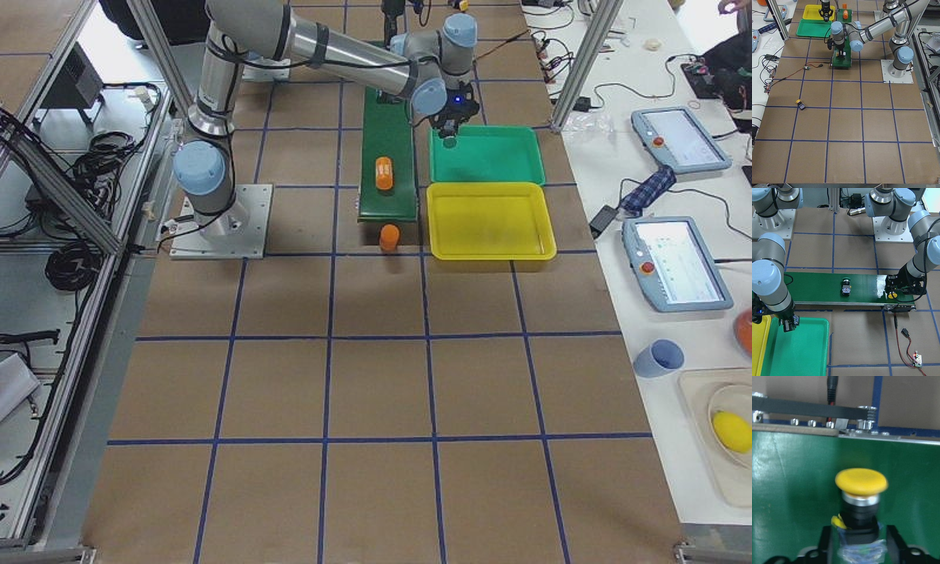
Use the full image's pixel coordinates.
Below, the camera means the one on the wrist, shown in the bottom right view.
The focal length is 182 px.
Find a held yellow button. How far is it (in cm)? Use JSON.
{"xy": [861, 482], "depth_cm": 13.0}
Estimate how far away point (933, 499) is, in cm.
17.5
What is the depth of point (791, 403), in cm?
14.2
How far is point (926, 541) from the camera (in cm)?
18.4
